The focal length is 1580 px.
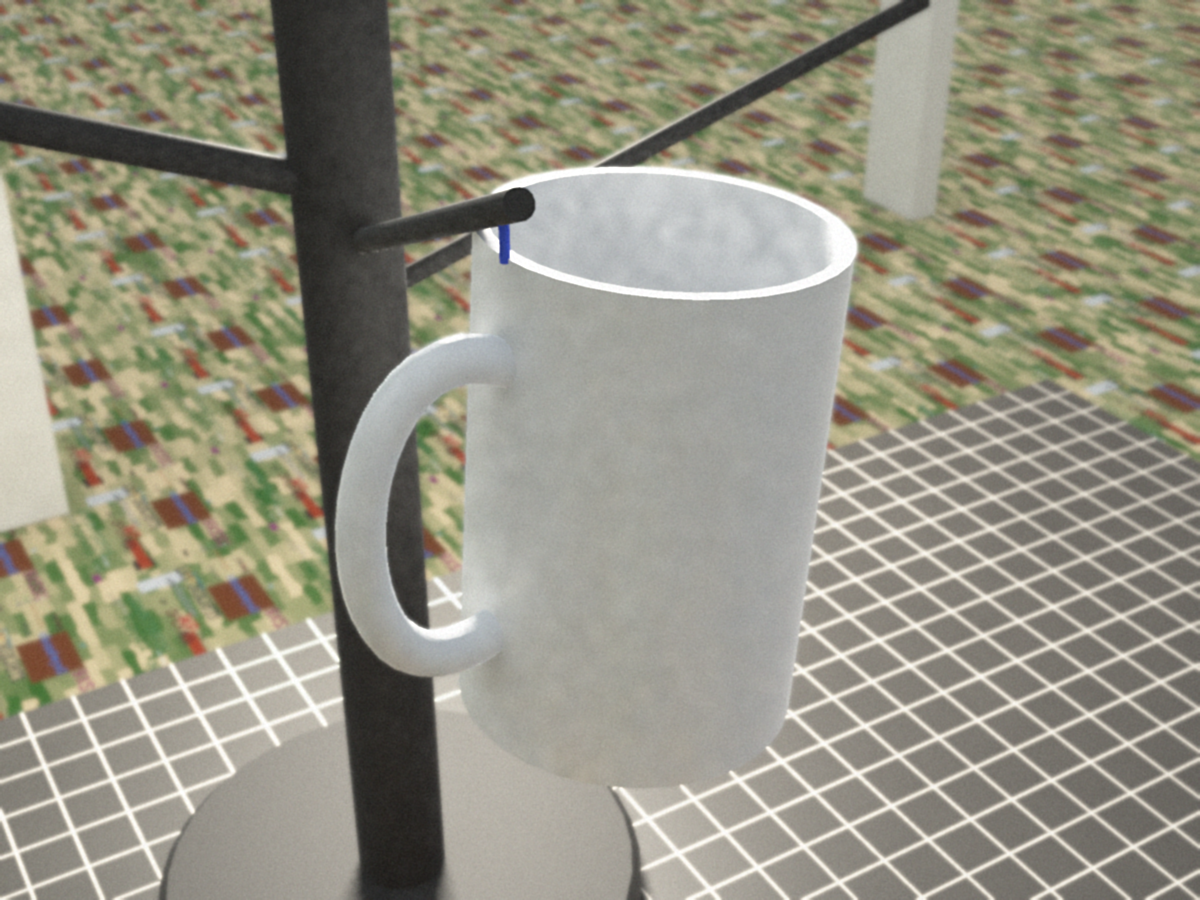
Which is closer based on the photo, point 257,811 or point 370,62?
point 370,62

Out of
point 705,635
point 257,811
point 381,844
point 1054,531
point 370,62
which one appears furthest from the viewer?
point 1054,531

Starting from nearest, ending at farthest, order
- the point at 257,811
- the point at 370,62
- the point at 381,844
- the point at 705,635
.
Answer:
the point at 705,635
the point at 370,62
the point at 381,844
the point at 257,811

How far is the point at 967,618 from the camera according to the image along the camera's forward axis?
2.154 ft

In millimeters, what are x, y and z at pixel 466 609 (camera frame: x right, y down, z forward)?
(-30, 36, 356)

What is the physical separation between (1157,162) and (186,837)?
116.19 inches

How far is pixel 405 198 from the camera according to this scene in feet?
9.68

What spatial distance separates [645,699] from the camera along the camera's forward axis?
335 mm

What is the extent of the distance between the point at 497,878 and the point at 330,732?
9.6 cm

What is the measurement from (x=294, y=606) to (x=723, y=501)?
1.57m

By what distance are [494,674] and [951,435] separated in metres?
0.49

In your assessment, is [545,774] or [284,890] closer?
[284,890]

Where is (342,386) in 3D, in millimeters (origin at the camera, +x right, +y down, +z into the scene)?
(-68, -17, 416)

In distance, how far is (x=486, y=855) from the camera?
0.52m

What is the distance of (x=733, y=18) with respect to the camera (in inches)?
158.59

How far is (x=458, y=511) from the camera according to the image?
6.601 ft

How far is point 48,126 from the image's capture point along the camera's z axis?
360 millimetres

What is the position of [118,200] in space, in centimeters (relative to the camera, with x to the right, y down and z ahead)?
(-89.4, -46.3, 294.0)

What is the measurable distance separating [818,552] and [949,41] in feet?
7.21

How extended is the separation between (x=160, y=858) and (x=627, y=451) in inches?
12.21

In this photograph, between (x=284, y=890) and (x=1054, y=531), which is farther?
(x=1054, y=531)

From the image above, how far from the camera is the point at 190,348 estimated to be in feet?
7.91

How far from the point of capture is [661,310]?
0.963ft
